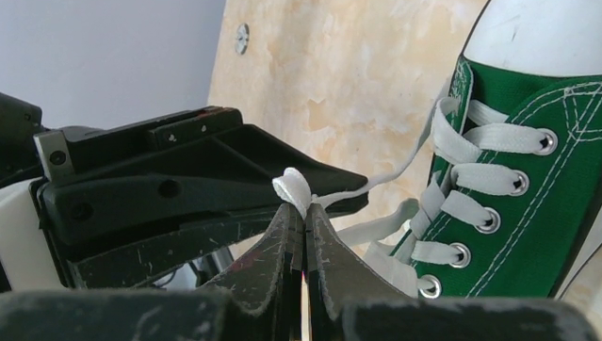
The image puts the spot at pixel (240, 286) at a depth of 3.0 inches.
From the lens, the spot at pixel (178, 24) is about 25.0 inches away.
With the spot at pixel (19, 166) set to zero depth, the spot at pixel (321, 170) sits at -1.2 inches.
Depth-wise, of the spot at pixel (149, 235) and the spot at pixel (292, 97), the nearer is the spot at pixel (149, 235).
